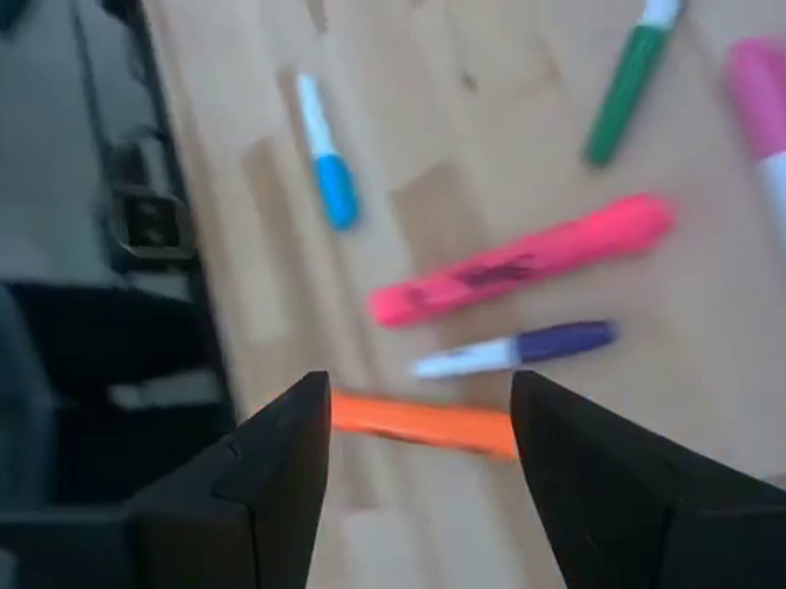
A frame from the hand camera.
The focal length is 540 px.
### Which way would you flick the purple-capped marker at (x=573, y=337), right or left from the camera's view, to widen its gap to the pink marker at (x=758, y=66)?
left

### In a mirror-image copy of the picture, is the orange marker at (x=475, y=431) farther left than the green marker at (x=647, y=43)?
no

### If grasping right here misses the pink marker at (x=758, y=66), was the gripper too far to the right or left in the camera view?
left

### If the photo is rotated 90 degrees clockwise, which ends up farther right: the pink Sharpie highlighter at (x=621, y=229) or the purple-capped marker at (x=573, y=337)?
the pink Sharpie highlighter

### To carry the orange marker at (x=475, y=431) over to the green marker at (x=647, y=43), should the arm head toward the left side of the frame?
no

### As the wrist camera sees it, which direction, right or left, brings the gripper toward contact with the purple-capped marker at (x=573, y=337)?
right

